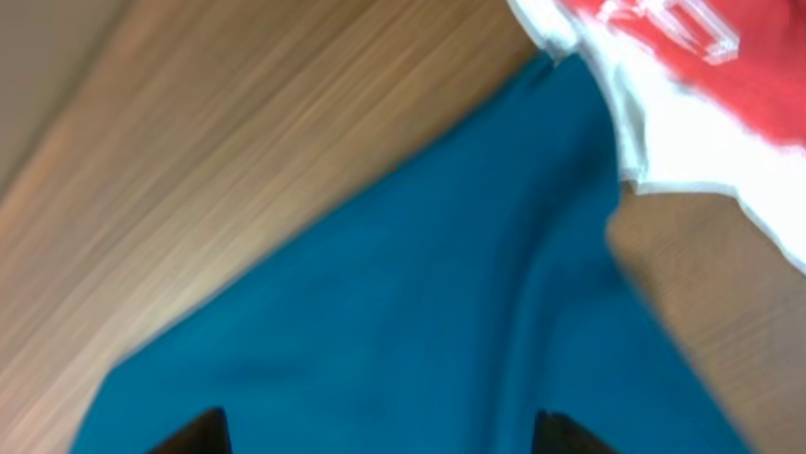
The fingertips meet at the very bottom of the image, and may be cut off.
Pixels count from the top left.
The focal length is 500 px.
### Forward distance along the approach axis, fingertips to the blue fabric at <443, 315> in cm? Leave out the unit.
18.4

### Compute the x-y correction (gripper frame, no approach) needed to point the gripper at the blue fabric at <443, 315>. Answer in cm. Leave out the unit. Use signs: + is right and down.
3.0, 8.8

